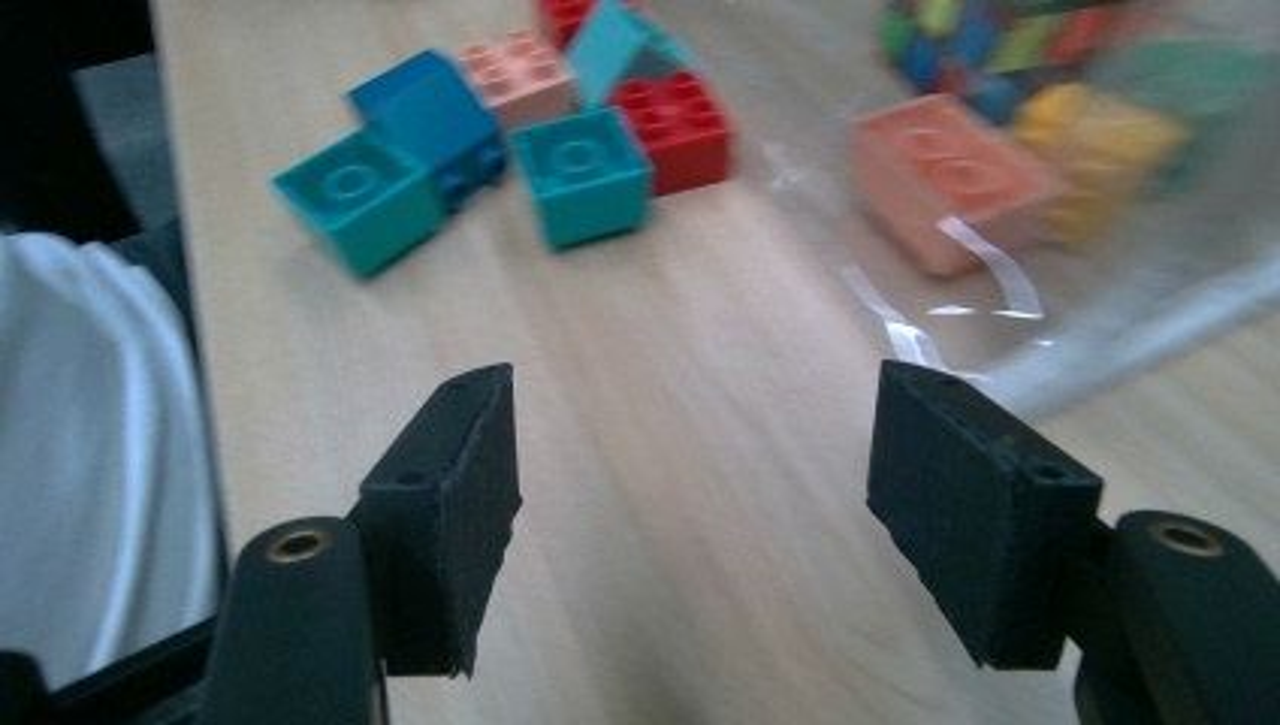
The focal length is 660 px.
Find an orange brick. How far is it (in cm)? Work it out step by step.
Location: (517, 67)
Edges: (479, 93), (565, 64)
Size in the image = √((565 - 479)² + (93 - 64)²) = 91 px
Physical size ≈ 2.9 cm
Depth = focal length × physical size / size in the image = 660 × 2.9 / 91 = 21.0 cm
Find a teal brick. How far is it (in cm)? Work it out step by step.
Location: (360, 194)
Edges: (328, 148), (406, 249)
Size in the image = √((406 - 328)² + (249 - 148)²) = 128 px
Physical size ≈ 3.7 cm
Depth = focal length × physical size / size in the image = 660 × 3.7 / 128 = 19.1 cm
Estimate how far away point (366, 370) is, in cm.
17.3
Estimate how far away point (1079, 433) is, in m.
0.153
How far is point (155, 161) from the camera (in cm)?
115.4
